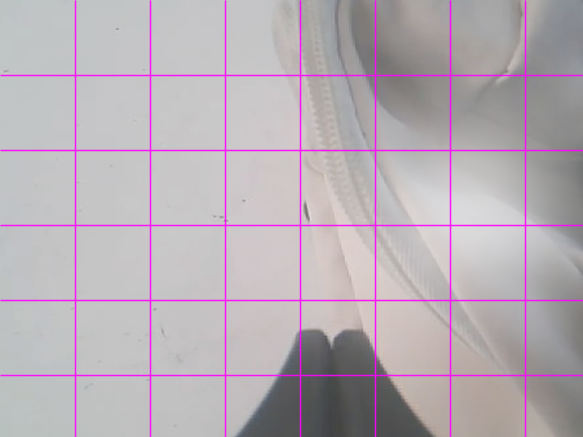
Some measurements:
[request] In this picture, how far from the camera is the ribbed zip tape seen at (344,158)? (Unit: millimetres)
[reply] around 136 millimeters
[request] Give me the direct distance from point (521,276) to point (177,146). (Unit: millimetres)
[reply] around 238 millimeters
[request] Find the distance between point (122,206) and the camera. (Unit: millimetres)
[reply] around 315 millimeters
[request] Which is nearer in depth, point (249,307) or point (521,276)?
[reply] point (521,276)
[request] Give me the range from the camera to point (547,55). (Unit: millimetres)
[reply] around 150 millimeters
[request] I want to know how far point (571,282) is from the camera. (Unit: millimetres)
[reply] around 143 millimeters
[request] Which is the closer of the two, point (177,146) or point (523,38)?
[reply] point (523,38)
